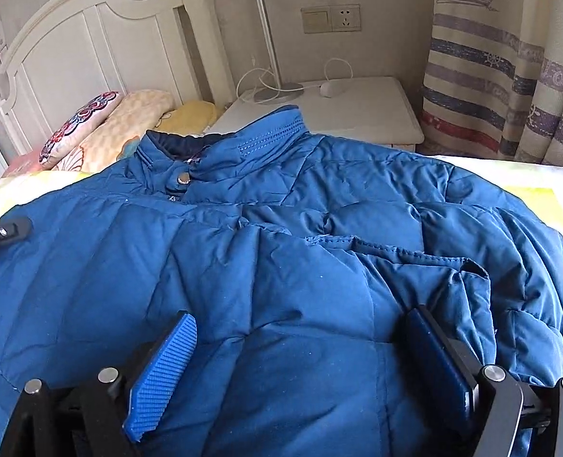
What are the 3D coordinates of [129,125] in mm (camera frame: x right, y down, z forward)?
(-472, -317, 788)

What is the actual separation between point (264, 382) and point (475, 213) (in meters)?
0.127

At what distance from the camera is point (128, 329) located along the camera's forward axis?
0.118 meters

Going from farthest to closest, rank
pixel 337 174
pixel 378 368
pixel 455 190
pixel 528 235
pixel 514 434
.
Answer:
1. pixel 337 174
2. pixel 455 190
3. pixel 528 235
4. pixel 378 368
5. pixel 514 434

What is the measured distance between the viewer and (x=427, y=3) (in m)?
0.600

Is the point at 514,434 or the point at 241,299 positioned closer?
the point at 514,434

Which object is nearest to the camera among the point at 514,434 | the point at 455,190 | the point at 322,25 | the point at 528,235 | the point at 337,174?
the point at 514,434

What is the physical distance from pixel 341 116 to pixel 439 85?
0.240 meters

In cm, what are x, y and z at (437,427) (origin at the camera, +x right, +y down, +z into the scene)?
(4.5, 5.9, 6.3)

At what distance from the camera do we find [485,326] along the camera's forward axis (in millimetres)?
84

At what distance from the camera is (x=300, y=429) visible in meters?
0.075

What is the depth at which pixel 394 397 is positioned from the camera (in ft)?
0.268

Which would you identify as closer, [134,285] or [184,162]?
[134,285]

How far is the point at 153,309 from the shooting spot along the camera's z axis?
128 mm

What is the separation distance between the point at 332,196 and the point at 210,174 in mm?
96

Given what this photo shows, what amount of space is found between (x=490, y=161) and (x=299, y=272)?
22.2 cm

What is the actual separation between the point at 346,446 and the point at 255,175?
0.581 ft

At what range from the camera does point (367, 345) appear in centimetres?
9.9

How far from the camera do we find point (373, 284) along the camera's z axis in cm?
11.4

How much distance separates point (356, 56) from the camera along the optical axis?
787mm

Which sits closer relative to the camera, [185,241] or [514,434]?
[514,434]

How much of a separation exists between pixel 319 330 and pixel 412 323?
0.116 feet

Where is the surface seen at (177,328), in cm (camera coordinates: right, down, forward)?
(-3.8, 3.6, 9.8)
